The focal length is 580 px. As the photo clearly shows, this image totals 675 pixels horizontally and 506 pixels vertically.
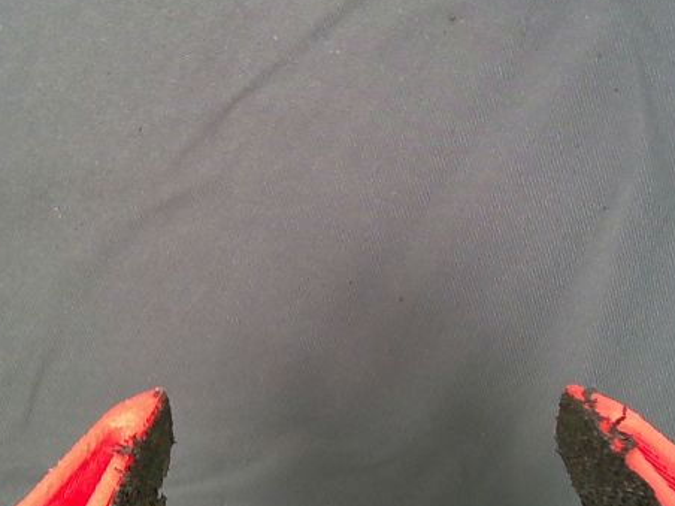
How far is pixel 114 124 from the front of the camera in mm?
184

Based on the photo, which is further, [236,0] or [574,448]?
[236,0]

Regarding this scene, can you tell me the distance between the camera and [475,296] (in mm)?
202

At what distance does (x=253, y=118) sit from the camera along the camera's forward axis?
0.188 m

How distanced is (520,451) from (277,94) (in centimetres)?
15.3

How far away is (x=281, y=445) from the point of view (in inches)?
8.02

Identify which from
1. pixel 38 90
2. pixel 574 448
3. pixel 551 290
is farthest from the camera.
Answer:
pixel 551 290

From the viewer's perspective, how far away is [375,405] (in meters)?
0.204

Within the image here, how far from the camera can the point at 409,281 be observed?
7.85 inches

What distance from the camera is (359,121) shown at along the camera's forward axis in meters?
0.191

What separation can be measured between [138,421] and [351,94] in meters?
0.136

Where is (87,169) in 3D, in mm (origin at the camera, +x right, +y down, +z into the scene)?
(-82, -27, 185)

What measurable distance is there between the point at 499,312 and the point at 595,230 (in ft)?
0.142

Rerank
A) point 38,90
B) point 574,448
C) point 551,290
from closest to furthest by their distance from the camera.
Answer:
1. point 574,448
2. point 38,90
3. point 551,290

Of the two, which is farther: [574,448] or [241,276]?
[241,276]

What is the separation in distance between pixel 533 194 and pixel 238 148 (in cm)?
10.1

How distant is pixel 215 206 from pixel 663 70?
15.6 cm

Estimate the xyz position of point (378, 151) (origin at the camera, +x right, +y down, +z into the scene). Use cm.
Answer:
(1.3, -3.3, 19.3)

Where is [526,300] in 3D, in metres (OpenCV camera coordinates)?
(0.066, 0.017, 0.204)

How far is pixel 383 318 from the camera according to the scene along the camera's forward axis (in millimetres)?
201

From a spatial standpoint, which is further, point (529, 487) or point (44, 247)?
point (529, 487)

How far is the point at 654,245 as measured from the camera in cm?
20.5

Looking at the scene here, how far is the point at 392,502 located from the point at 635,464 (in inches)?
5.85
